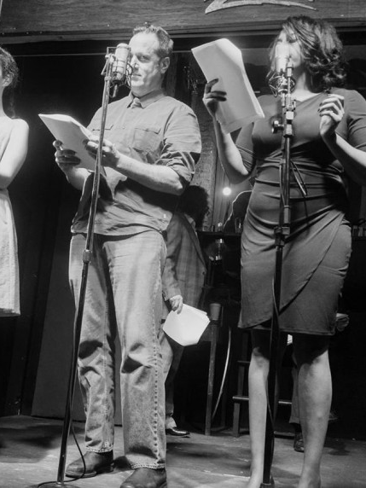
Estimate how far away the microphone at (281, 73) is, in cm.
183.1
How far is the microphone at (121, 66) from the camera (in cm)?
193.4
